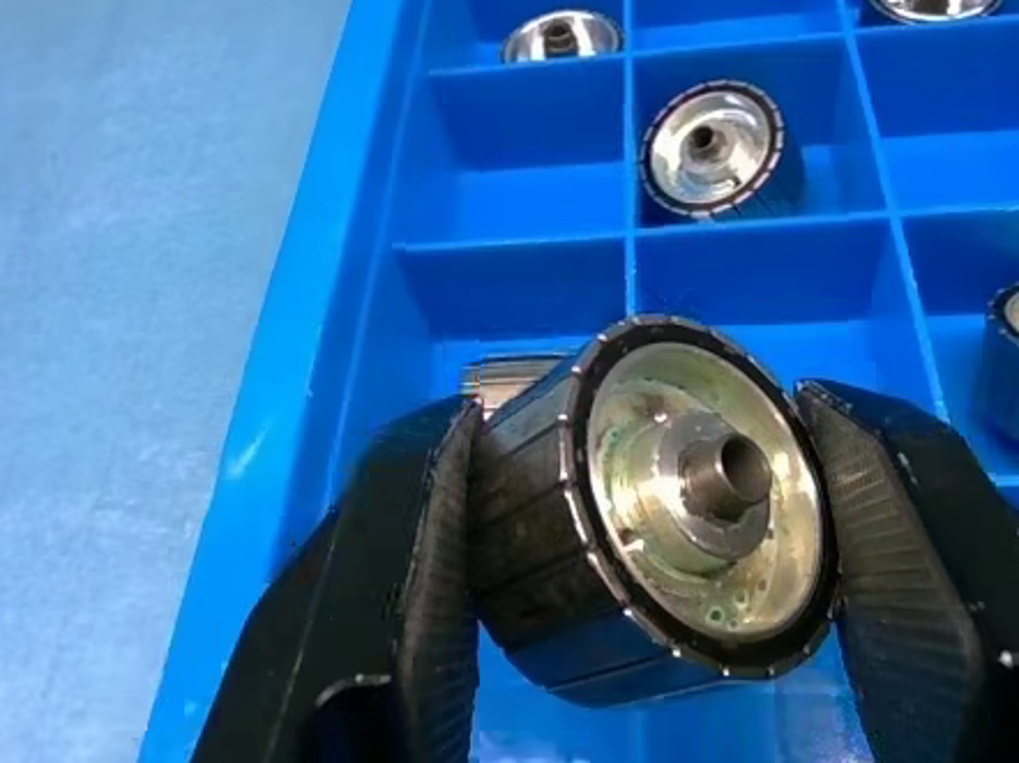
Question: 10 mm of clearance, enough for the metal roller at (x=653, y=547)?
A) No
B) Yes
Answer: A)

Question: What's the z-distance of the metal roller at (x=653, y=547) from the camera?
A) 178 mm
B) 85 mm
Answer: B)

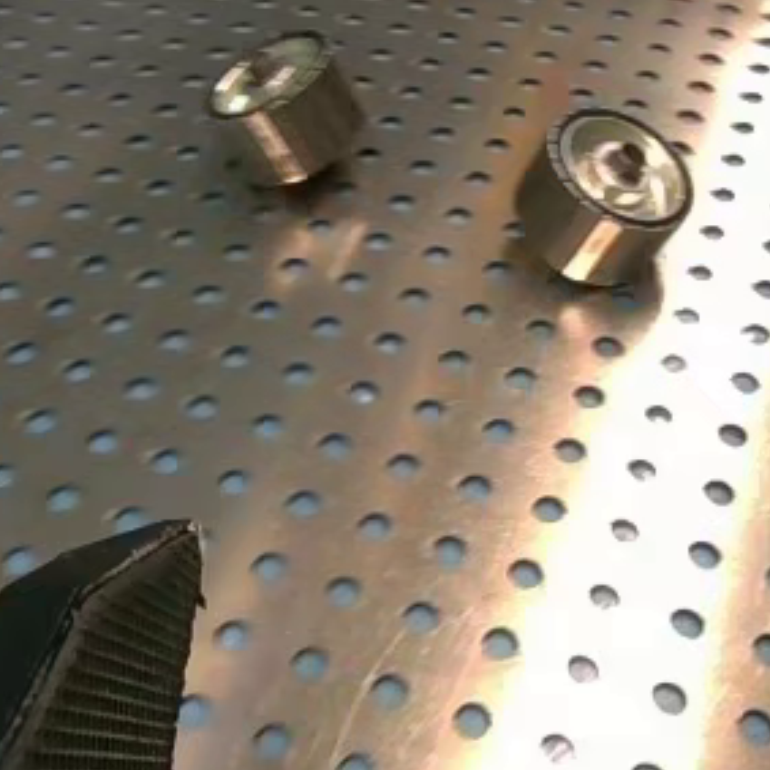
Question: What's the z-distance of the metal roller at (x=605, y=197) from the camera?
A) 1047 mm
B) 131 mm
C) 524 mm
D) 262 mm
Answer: D)

